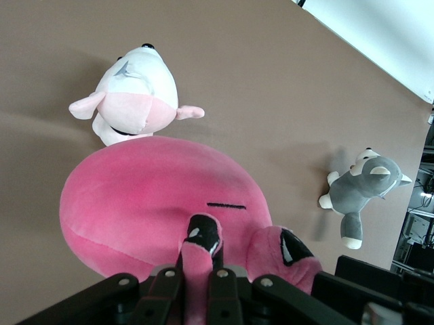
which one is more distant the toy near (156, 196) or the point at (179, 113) The point at (179, 113)
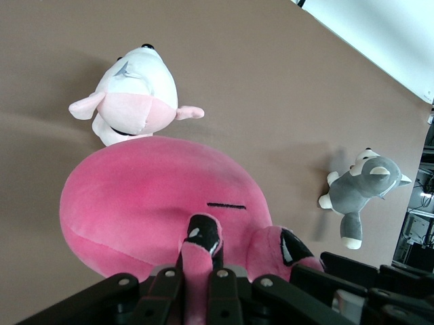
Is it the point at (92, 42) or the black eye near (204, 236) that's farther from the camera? The point at (92, 42)
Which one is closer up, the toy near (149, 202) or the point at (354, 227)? The toy near (149, 202)
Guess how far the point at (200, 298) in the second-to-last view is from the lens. Approx. 0.111 m
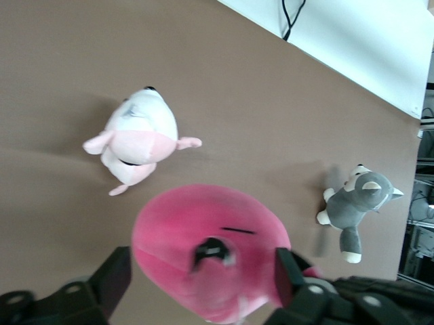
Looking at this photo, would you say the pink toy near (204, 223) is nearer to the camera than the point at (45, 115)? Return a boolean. True
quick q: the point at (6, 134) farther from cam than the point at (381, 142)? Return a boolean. False
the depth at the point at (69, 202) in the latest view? Approx. 0.456 m
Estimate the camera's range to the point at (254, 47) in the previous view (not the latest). Approx. 0.569 m
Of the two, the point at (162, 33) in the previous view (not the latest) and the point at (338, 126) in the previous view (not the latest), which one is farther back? The point at (338, 126) in the previous view (not the latest)
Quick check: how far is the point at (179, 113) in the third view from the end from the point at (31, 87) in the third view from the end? Approx. 0.228 m
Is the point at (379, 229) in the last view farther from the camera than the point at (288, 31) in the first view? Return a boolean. True
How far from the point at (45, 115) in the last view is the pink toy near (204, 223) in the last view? Approx. 0.399 m
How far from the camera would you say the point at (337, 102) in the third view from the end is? Approx. 0.733 m
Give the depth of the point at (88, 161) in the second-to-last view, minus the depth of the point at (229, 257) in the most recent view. 0.038 m
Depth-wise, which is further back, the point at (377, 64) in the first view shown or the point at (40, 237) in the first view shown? The point at (377, 64) in the first view shown
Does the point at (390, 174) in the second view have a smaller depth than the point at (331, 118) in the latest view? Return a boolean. True
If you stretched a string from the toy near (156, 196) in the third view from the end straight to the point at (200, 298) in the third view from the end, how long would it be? Approx. 0.088 m
